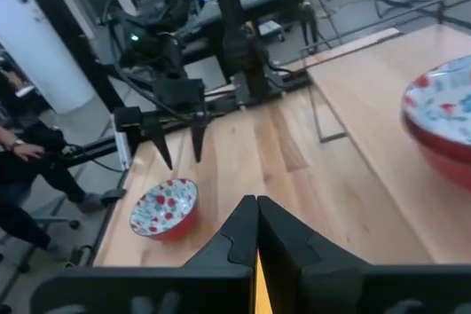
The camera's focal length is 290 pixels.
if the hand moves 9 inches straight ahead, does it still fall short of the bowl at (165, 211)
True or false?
True.
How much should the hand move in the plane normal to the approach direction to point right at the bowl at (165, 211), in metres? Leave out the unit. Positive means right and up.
-0.123, -0.218
